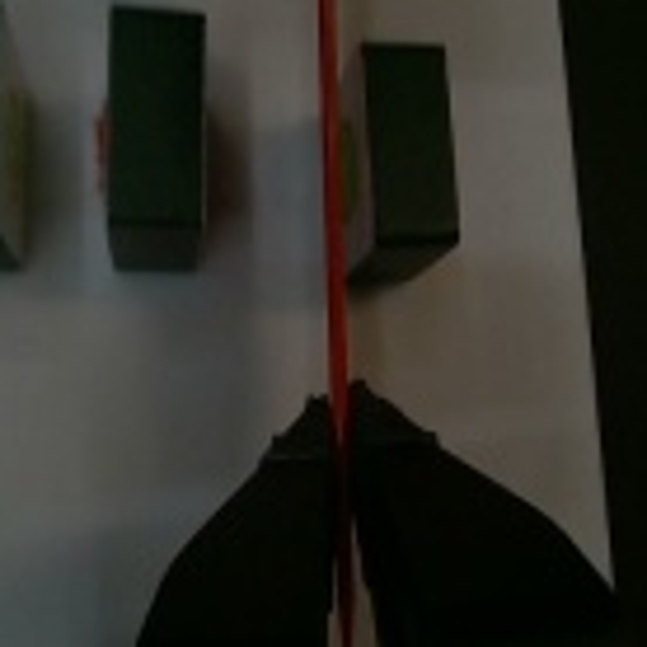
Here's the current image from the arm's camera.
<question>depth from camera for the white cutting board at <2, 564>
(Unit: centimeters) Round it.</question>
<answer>15</answer>
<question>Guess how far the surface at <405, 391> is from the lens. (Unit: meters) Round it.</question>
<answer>0.17</answer>
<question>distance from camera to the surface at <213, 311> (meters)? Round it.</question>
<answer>0.16</answer>
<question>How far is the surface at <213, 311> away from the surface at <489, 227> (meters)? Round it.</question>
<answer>0.07</answer>
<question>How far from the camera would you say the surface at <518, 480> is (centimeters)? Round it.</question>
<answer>17</answer>
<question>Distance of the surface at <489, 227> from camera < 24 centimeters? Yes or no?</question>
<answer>Yes.</answer>
